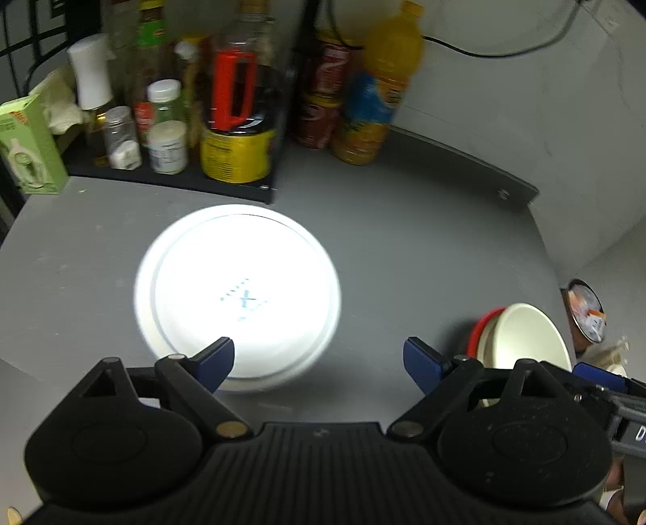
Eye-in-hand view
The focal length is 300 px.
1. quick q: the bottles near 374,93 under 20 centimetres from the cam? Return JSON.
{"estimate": false}
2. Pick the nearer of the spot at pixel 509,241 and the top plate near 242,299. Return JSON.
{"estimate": "top plate near 242,299"}
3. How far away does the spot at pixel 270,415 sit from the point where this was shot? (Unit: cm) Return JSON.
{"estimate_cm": 28.8}
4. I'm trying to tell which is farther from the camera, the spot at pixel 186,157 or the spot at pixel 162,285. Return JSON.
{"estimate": "spot at pixel 186,157"}
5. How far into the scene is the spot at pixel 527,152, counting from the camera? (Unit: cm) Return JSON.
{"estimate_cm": 48.7}
